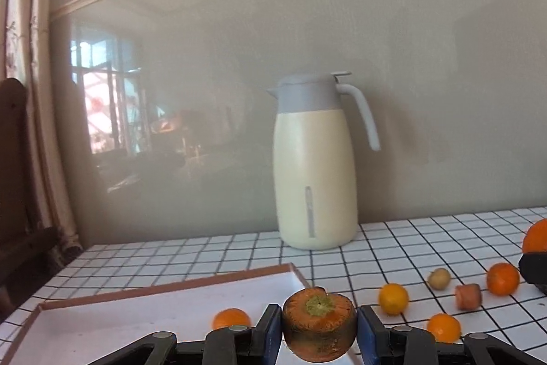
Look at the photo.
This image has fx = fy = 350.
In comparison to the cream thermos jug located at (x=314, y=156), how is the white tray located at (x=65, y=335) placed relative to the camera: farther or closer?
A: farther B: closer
B: closer
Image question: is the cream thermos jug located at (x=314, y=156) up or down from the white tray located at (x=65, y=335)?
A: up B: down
A: up
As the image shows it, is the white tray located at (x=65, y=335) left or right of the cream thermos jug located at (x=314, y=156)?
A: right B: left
B: left
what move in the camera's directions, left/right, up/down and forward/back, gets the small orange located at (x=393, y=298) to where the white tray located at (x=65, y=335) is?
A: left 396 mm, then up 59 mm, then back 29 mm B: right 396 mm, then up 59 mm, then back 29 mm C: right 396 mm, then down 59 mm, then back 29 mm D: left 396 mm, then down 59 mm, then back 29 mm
D: left 396 mm, then down 59 mm, then back 29 mm
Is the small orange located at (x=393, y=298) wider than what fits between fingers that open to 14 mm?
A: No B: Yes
B: Yes
